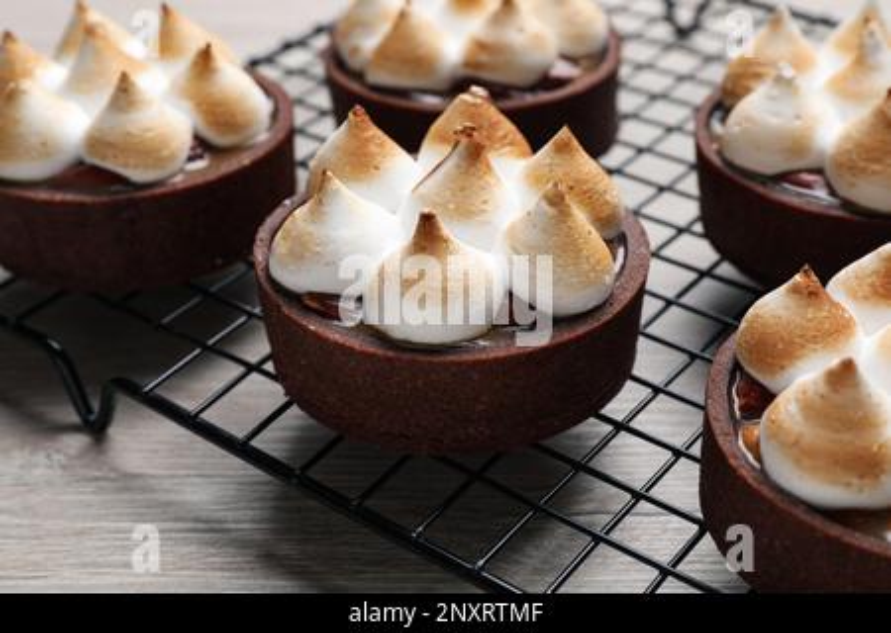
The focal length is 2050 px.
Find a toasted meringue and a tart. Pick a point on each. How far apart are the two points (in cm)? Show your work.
Toasted meringue: pixel (434, 289), depth ≈ 44.1 cm
Tart: pixel (452, 285), depth ≈ 44.1 cm
Offset in the image plane ≈ 0.4 cm
Depth offset = 44.1 − 44.1 = 0.0 cm
Total distance = √(offset in the image plane² + depth offset²) = √(0.4² + 0.0²) = 0.4 cm
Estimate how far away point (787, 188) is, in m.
0.51
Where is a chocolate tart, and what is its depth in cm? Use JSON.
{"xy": [456, 374], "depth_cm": 44.4}
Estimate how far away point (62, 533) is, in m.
0.47
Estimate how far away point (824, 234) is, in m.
0.50
